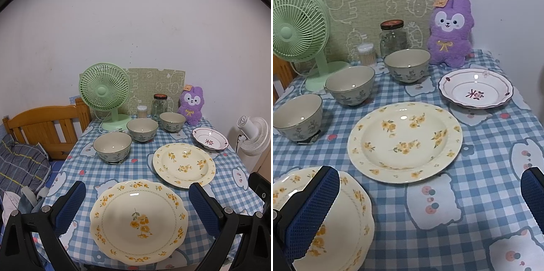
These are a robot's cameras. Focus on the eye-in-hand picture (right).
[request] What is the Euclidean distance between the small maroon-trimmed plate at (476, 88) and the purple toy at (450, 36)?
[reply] approx. 184 mm
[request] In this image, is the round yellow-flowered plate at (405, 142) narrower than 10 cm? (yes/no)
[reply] no
